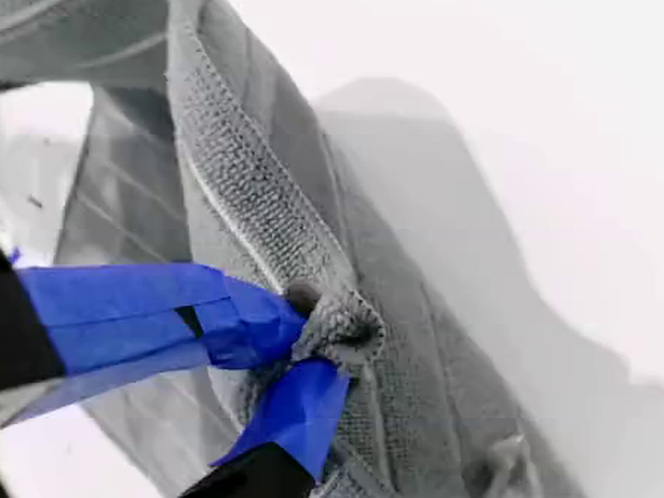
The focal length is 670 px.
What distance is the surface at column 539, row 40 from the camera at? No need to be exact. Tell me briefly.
Maybe 195mm.
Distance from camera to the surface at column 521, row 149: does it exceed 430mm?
No
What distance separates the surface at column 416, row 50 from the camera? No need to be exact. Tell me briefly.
Roughly 225mm.
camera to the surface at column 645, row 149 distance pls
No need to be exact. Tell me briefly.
178mm, roughly.
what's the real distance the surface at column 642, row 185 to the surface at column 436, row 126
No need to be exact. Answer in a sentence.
I get 70mm.
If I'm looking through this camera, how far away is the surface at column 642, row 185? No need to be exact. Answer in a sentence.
It's 179mm away.
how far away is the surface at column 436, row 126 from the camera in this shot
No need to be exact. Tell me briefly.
Somewhere near 221mm.
